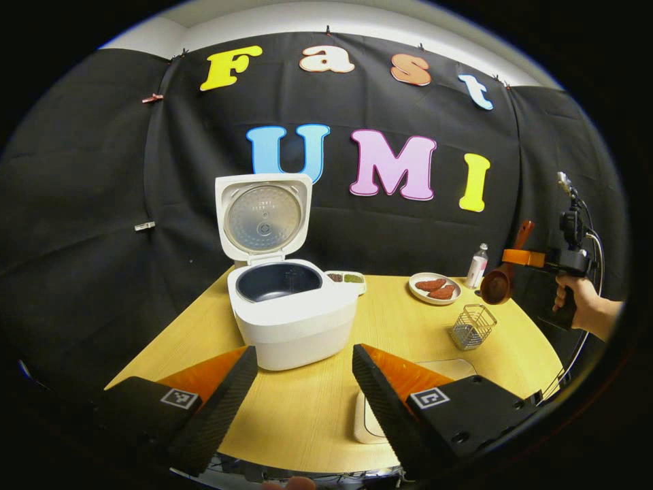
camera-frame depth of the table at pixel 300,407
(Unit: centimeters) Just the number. 29.0
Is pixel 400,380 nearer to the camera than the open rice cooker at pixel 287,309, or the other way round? pixel 400,380
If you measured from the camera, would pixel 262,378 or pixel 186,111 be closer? pixel 262,378
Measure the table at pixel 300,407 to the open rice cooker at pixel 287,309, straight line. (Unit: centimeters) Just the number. 22.3
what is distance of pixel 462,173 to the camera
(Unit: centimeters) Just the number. 77.8
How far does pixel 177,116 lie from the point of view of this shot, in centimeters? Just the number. 61.1
